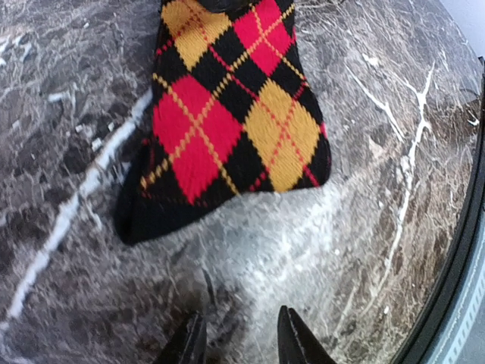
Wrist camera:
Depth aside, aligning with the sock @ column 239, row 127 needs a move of 0.001 m left and 0.062 m up.
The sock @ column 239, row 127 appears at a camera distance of 0.118 m.
